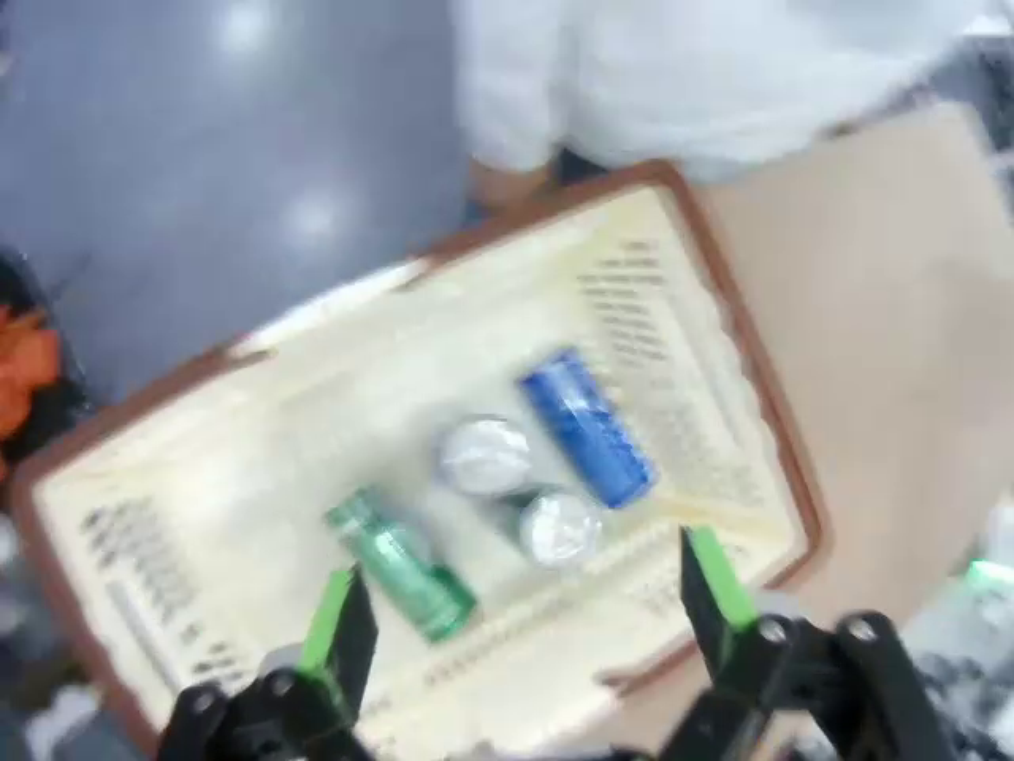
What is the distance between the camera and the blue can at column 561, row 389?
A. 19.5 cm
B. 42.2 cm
B.
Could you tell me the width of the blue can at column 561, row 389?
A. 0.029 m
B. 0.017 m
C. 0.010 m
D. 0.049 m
D.
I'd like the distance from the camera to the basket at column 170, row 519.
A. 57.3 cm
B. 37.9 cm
B.
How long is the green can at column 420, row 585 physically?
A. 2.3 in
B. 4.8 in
B.
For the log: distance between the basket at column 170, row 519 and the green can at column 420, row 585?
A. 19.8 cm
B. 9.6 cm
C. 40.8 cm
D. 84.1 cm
A.
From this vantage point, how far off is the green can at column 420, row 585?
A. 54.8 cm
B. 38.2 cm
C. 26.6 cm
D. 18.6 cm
B.
